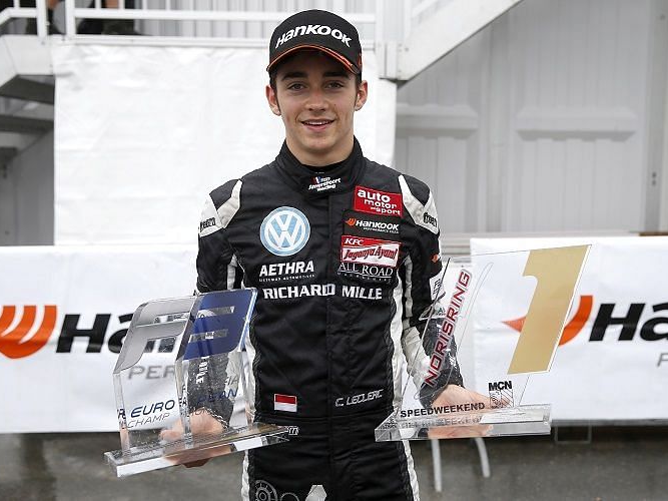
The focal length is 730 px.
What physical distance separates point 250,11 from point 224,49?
69 centimetres

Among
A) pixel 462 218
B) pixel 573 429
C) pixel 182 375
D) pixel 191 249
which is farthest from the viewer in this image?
pixel 462 218

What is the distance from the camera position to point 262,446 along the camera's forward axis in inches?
72.9

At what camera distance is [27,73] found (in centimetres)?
515

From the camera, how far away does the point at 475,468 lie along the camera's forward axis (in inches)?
163

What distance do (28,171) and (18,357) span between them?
3316mm

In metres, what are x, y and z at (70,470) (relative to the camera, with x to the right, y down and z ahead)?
(-1.52, 1.27, 4.24)

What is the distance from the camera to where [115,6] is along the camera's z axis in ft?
18.5

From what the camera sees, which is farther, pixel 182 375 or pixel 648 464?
pixel 648 464

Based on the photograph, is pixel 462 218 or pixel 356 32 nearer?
pixel 356 32

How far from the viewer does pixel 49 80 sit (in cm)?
601

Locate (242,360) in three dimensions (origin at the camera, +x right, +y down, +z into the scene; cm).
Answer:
(-22, 27, 179)

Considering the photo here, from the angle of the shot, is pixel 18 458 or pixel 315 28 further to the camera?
pixel 18 458

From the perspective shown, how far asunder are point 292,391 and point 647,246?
104 inches

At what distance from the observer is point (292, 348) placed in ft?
6.19

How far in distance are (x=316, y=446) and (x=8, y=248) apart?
253 centimetres

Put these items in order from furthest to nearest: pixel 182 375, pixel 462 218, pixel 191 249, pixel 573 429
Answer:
1. pixel 462 218
2. pixel 573 429
3. pixel 191 249
4. pixel 182 375

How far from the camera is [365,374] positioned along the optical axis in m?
1.90

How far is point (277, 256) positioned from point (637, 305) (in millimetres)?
2651

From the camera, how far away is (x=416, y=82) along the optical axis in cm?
617

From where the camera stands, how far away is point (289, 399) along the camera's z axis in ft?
6.22

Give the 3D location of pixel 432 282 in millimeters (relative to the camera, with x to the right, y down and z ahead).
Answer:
(274, 88, 2045)

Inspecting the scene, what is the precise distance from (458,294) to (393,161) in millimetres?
3375
